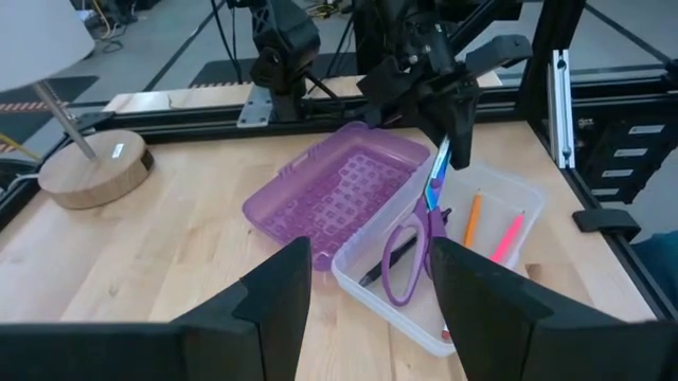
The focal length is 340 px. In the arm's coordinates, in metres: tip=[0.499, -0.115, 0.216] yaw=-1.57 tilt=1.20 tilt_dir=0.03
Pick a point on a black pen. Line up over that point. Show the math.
Black pen: at (373, 274)
Spot straight below the gripper: below the image
Offset right in the image ≈ 0.006 m
Offset up in the image ≈ 0.129 m
Image right, in the arm's axes = (cos(yaw), sin(yaw)) = (cos(-1.57), sin(-1.57)) = (0.001, -1.000)
Image up, in the arm's axes = (-sin(yaw), cos(yaw)) = (1.000, 0.001)
Move = offset right × image right + offset up × image up = 0.006 × (0.001, -1.000) + 0.129 × (1.000, 0.001) = (0.129, -0.006) m
New position = tip + move = (0.499, -0.115) + (0.129, -0.006) = (0.628, -0.121) m
Length of the move = √(0.129² + (-0.006)²) = 0.129 m
Lined up before the move (within 0.02 m)? 0.129 ≥ 0.02, so no
